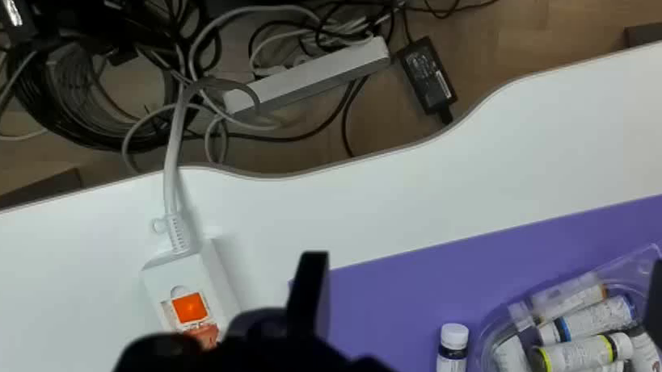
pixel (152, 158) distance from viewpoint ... 47.6 inches
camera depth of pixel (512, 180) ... 17.9 inches
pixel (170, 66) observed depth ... 45.1 inches
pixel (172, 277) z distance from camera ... 17.4 inches
